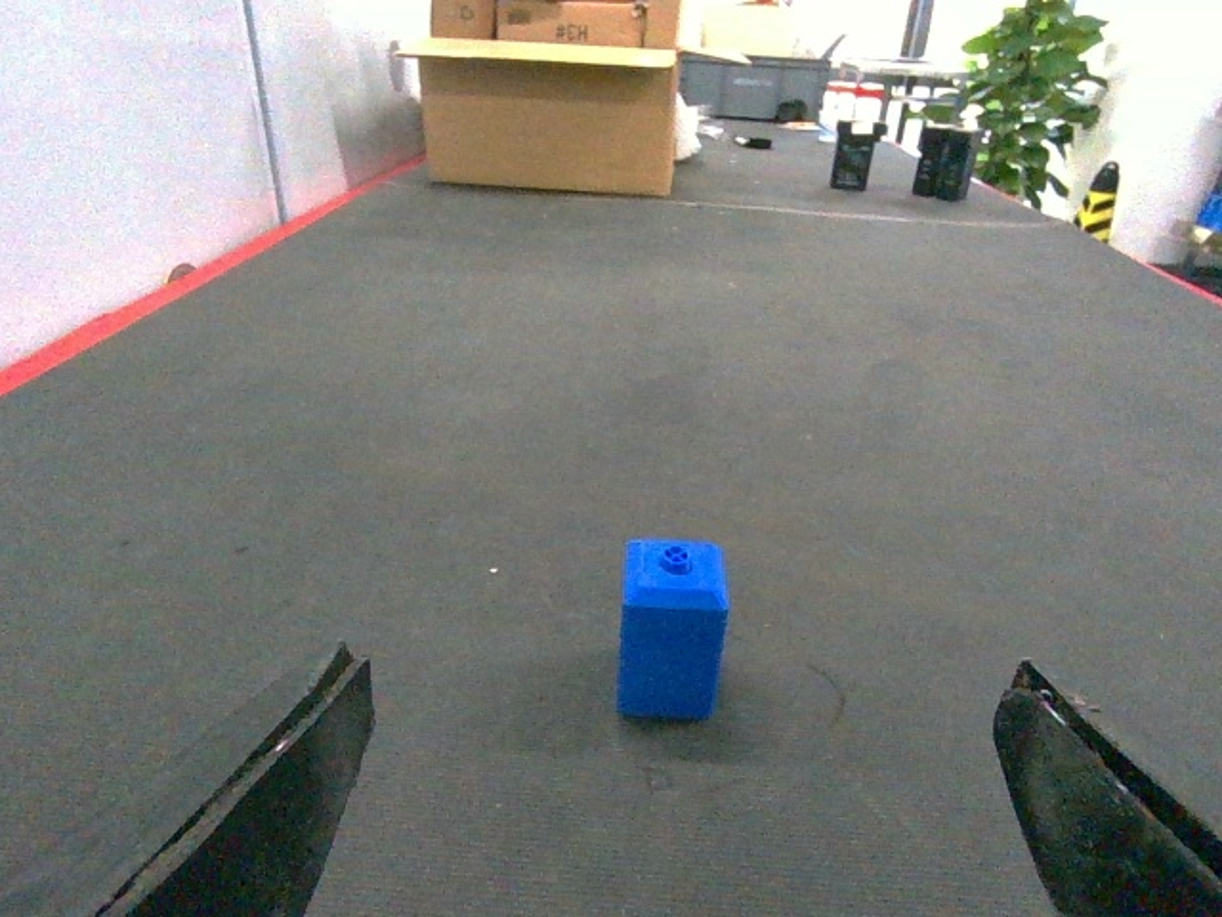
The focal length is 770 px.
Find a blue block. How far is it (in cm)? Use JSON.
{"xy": [676, 593], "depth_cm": 32.2}
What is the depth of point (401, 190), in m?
1.376
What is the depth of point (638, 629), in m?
0.325
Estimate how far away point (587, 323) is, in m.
0.811
